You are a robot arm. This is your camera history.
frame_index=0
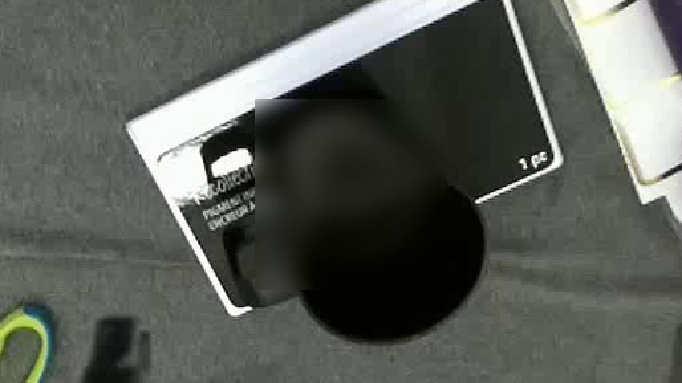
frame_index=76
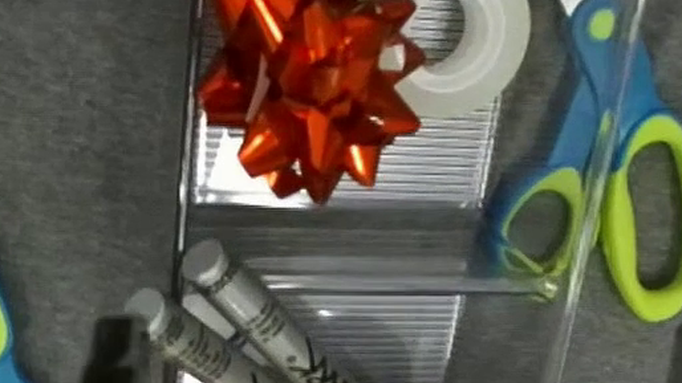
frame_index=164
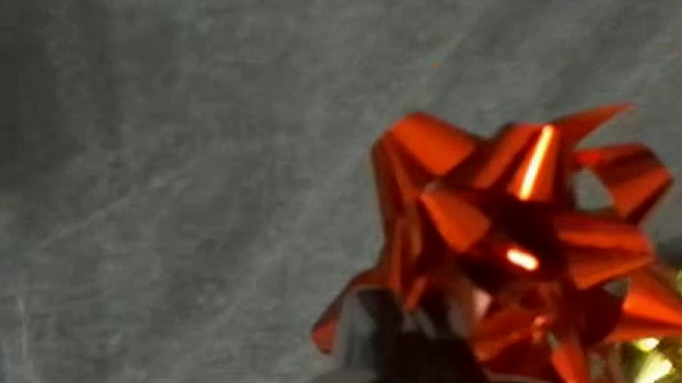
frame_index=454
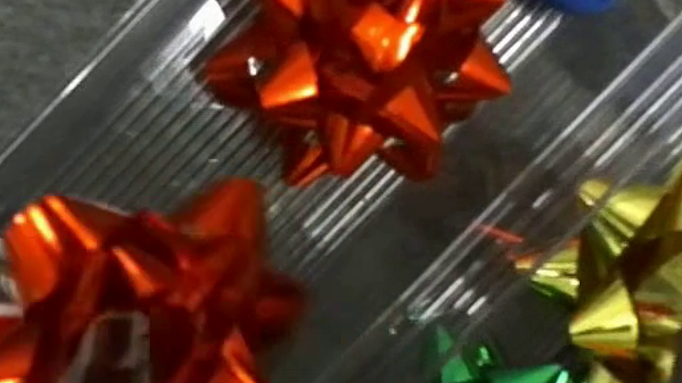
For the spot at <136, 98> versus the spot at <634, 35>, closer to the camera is the spot at <136, 98>.
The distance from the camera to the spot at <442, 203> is 25.3 cm.
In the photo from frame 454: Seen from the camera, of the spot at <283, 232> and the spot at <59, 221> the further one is the spot at <283, 232>.
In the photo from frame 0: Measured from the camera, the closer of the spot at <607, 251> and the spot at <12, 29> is the spot at <12, 29>.
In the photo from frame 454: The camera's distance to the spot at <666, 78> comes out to 26.5 cm.
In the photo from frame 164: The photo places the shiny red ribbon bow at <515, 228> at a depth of 16.4 cm.
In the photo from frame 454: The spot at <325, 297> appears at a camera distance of 24.6 cm.
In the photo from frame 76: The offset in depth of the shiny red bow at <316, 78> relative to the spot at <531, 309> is -12.1 cm.
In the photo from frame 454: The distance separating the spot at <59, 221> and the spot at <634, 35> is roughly 16.6 cm.
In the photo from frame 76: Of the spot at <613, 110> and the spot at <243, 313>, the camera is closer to the spot at <243, 313>.
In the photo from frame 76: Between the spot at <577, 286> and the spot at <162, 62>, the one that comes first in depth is the spot at <162, 62>.
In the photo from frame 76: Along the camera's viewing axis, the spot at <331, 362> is 29.7 cm out.
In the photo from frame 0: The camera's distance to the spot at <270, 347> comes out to 56.2 cm.
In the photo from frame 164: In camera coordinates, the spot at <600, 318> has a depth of 16.2 cm.
